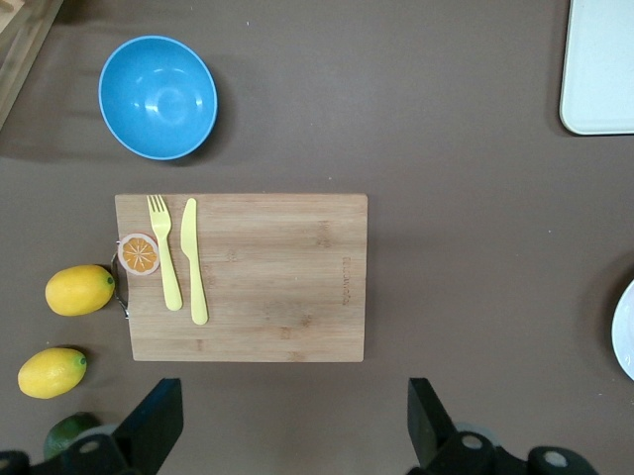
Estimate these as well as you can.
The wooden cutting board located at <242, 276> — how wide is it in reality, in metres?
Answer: Close to 0.236 m.
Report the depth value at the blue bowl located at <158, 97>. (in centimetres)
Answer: That's 46.9 cm.
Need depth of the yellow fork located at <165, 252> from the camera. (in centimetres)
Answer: Looks like 50.5 cm.
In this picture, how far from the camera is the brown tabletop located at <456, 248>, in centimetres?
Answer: Looks like 52.4 cm.
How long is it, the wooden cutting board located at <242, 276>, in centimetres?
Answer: About 34.5 cm.
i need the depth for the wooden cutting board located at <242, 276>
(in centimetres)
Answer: It's roughly 51.8 cm from the lens.
